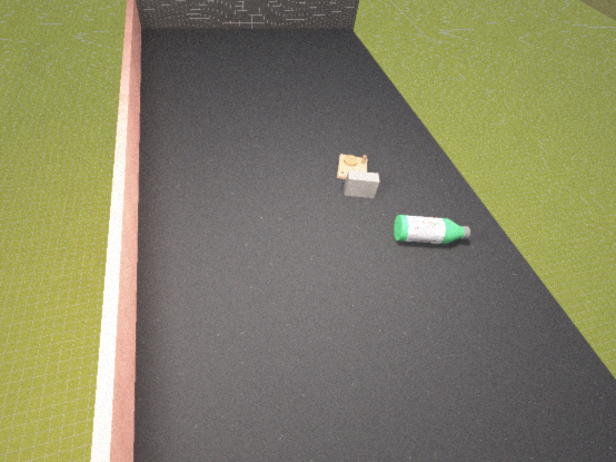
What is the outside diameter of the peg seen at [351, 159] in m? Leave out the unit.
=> 0.037
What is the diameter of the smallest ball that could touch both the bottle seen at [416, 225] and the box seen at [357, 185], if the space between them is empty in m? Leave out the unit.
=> 0.092
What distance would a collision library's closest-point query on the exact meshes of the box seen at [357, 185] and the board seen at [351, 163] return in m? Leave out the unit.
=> 0.023
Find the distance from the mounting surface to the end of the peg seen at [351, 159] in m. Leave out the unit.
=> 0.008
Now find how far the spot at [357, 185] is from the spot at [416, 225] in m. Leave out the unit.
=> 0.174
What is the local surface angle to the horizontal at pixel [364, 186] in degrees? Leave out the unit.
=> 89
